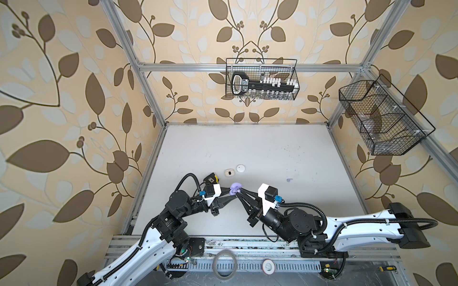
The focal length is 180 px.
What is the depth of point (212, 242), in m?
0.769
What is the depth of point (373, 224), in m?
0.449
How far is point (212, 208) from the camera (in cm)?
56.9
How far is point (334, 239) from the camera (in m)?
0.468
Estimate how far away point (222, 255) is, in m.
0.734
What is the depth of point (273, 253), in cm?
74.0
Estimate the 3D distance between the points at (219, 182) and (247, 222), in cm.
42.9
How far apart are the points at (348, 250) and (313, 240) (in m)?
0.223
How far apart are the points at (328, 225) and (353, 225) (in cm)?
5.9
